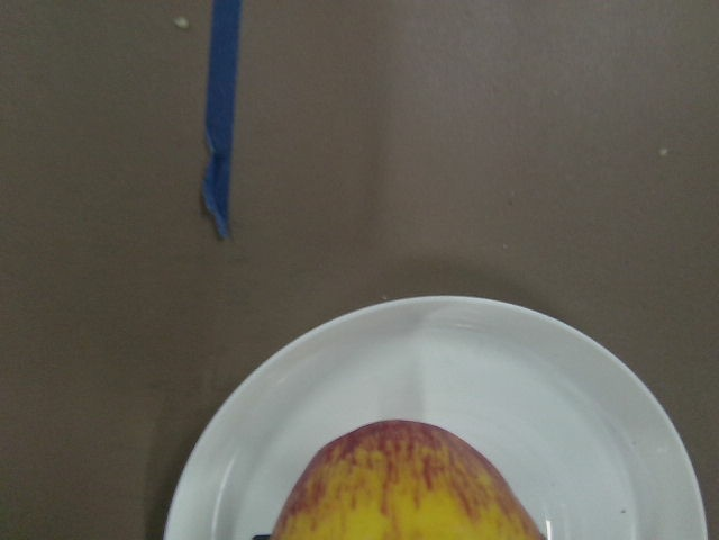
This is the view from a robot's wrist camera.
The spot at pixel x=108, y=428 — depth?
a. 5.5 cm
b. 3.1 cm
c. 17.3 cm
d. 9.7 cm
c. 17.3 cm
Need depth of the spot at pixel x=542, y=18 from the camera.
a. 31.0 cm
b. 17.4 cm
b. 17.4 cm
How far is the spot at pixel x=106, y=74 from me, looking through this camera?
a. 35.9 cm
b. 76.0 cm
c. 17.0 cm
c. 17.0 cm
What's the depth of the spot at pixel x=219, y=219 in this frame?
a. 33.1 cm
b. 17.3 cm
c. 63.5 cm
b. 17.3 cm
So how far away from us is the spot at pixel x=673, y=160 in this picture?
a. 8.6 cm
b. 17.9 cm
b. 17.9 cm
